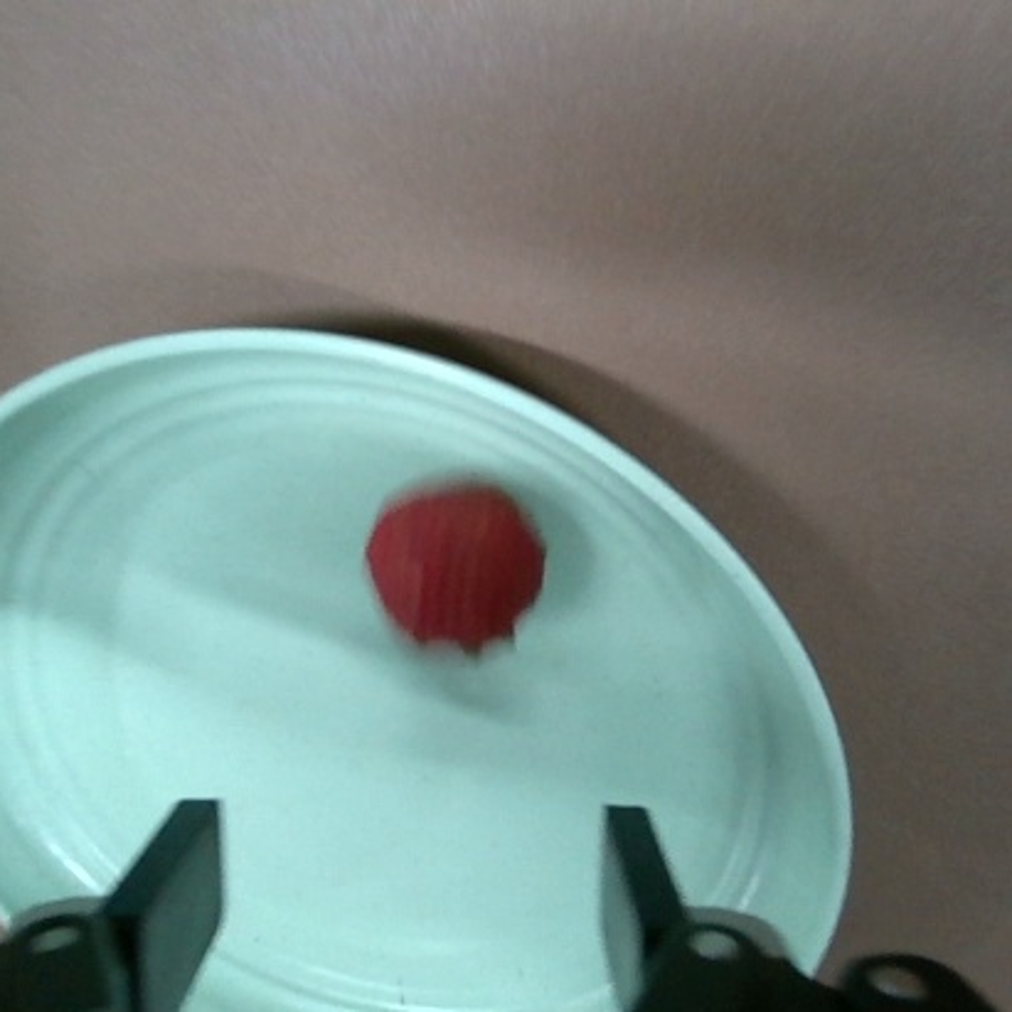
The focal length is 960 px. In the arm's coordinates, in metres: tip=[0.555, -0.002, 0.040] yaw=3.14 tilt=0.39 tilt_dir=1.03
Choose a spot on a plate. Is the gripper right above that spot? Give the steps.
Plate: pixel (48, 562)
Where the gripper would land: (463, 731)
Error right in the picture ≈ -0.088 m
Error up in the picture ≈ 0.035 m
Picture right, in the arm's axes = (cos(yaw), sin(yaw)) = (cos(3.14), sin(3.14)) = (-1.000, 0.002)
Picture up, in the arm's axes = (-sin(yaw), cos(yaw)) = (-0.002, -1.000)
Move = error right × picture right + error up × picture up = -0.088 × (-1.000, 0.002) + 0.035 × (-0.002, -1.000) = (0.088, -0.035) m
New position = tip + move = (0.555, -0.002) + (0.088, -0.035) = (0.643, -0.037) m
Length of the move = √(0.088² + (-0.035)²) = 0.095 m
Lined up (within 0.02 m)? 0.095 ≥ 0.02, so no
